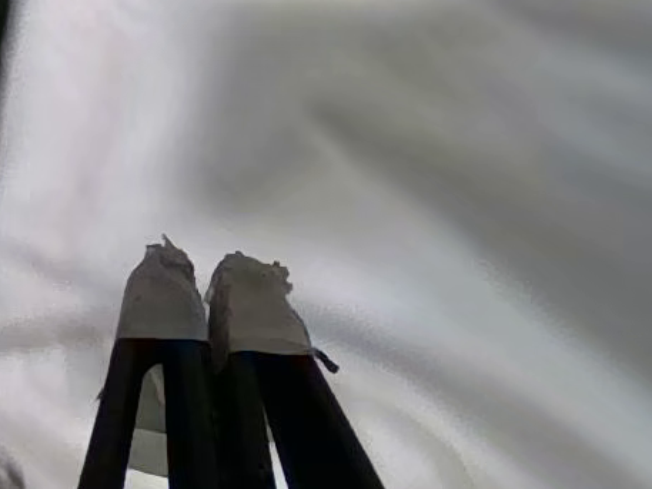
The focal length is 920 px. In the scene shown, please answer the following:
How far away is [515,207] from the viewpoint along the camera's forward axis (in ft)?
0.59

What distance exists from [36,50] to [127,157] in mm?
32

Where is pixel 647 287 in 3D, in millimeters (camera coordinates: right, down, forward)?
(53, 8, 173)

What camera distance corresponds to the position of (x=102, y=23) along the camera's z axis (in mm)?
202

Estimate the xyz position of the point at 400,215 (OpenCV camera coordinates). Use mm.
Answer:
(13, -5, 189)

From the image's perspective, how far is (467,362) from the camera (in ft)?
0.60

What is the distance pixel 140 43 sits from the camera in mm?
203

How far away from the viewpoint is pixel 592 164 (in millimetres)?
178

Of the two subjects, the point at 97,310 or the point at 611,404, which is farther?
the point at 97,310

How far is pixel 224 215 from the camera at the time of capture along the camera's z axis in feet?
0.69

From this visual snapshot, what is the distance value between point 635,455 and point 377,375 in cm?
5.1

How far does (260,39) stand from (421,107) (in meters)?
0.04

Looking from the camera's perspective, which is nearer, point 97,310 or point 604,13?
point 604,13

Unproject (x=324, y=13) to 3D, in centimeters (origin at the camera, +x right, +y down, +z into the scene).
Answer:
(-0.1, -4.6, 19.1)

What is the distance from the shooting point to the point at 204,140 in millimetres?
207

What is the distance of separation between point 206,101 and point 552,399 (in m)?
0.09

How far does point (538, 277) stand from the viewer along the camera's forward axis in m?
0.18

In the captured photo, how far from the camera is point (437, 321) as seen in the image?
18.6 cm

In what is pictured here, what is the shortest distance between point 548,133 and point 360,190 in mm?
36

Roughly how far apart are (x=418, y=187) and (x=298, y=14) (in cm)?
4.3
